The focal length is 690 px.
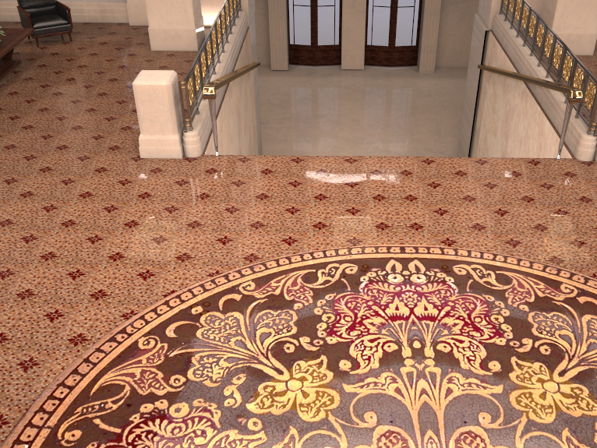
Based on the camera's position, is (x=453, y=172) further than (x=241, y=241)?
Yes

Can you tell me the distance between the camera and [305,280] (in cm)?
553

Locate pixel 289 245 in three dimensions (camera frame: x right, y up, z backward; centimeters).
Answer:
(-8, -18, -598)

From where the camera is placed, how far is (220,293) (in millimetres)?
5407

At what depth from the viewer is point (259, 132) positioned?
13.4 metres

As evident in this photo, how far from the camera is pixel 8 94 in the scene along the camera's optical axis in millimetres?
9195

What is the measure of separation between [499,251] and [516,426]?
2.04m

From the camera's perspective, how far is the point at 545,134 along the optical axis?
837cm

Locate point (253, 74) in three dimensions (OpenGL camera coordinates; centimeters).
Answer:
(-78, 262, -1254)

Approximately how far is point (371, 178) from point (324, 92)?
437 inches

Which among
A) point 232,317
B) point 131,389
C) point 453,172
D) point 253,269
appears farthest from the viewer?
point 453,172

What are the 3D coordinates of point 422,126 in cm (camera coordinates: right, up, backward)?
(284, 220, -1583)

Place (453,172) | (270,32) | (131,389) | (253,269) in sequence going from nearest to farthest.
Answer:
(131,389)
(253,269)
(453,172)
(270,32)

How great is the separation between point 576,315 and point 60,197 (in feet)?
15.8

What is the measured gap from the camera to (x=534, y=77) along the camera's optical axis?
27.9ft

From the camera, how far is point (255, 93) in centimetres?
1278

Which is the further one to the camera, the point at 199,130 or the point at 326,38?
the point at 326,38

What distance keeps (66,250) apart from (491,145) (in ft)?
24.6

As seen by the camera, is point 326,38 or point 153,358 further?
point 326,38

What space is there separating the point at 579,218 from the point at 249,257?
3076 millimetres

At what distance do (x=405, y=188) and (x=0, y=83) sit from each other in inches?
231

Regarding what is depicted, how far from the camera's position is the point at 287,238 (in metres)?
6.08

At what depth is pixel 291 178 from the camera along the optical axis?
708 cm
